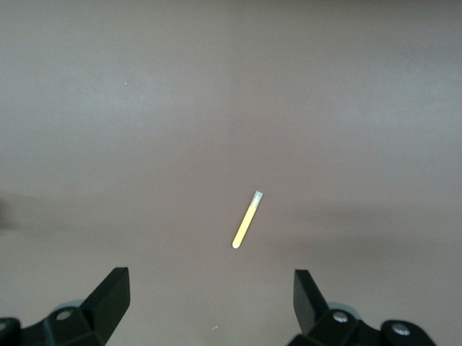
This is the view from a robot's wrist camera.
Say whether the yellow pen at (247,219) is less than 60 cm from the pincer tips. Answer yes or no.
yes
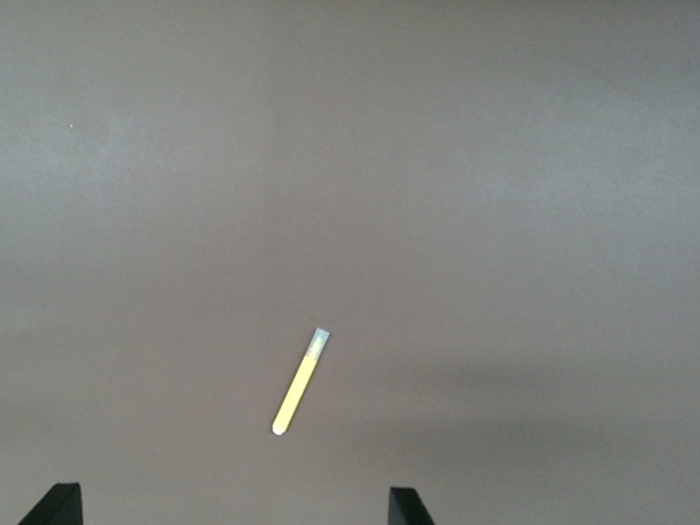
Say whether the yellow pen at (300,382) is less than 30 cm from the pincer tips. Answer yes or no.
no
